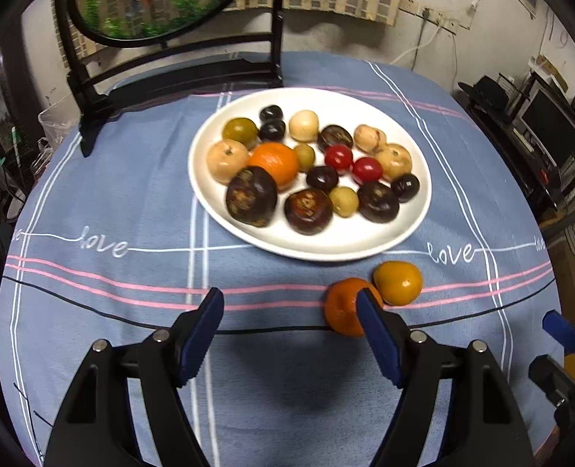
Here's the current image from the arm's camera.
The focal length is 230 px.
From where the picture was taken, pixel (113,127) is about 28.0 centimetres away.
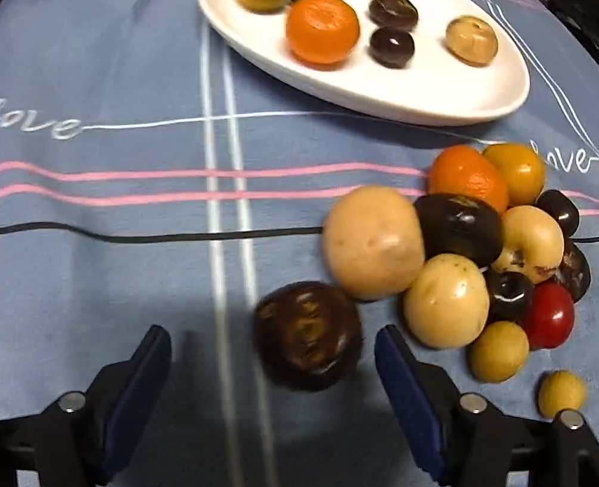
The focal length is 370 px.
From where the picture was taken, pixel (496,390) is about 14.6 centimetres away.
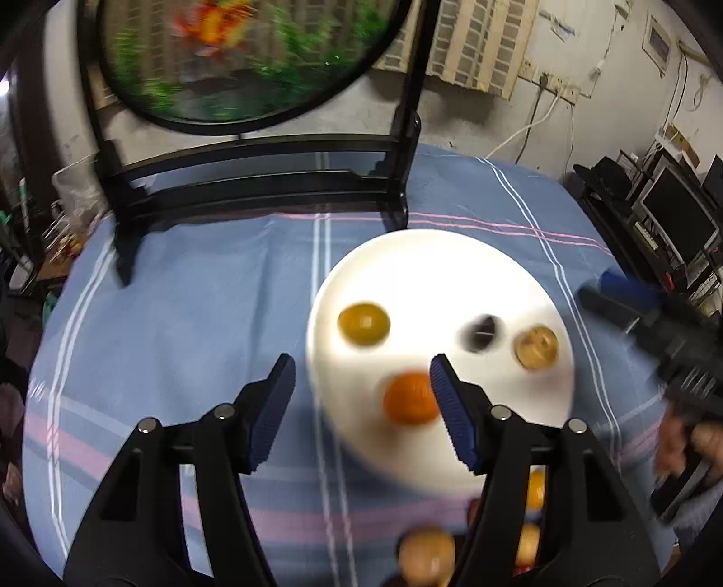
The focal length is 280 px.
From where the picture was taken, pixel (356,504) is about 16.0 centimetres away.
